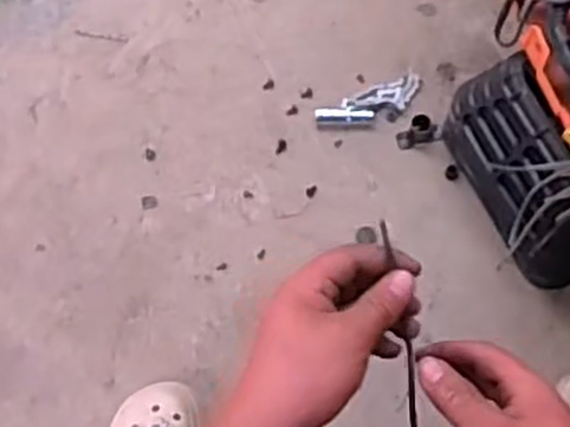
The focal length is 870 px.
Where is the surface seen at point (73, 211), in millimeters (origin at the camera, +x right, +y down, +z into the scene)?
(-283, -3, 1164)

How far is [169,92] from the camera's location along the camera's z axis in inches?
48.72

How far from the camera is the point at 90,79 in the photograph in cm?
125.0

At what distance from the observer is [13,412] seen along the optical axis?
3.496 feet

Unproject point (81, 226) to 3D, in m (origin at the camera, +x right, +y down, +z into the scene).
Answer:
(-0.272, 0.017, 1.158)

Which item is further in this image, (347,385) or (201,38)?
(201,38)

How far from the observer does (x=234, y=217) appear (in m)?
1.17

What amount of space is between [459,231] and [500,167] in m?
0.15

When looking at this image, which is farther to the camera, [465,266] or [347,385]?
[465,266]

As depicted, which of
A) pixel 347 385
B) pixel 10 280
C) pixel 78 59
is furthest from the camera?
pixel 78 59

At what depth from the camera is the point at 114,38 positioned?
127.6 centimetres

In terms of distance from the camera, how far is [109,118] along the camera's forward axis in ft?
4.01

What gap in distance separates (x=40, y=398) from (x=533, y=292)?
637 millimetres

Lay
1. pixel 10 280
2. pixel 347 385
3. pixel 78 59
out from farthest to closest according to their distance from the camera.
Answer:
pixel 78 59 → pixel 10 280 → pixel 347 385

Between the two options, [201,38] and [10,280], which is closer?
[10,280]

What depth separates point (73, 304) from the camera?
44.00 inches

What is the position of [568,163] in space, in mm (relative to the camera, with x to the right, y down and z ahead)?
(301, -53, 931)

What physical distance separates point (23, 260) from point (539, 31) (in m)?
0.70

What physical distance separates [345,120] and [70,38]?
42.6cm

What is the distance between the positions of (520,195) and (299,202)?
0.975 ft

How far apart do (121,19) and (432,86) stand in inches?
18.36

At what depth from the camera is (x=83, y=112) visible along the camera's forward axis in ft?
4.03

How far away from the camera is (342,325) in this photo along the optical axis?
49.5cm
